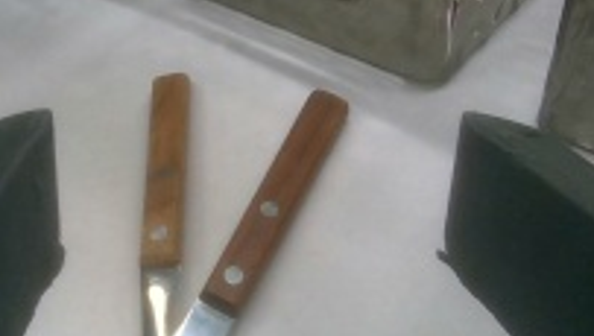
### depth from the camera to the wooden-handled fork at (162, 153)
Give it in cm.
23.2 cm.

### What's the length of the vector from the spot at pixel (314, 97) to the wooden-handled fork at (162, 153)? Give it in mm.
My estimate is 62 mm.

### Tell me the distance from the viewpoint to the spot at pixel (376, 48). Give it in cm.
Approximately 26.3 cm.

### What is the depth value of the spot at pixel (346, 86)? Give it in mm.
The camera is 268 mm from the spot at pixel (346, 86).

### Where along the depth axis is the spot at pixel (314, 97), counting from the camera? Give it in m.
Its depth is about 0.248 m.

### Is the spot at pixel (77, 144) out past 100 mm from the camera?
yes

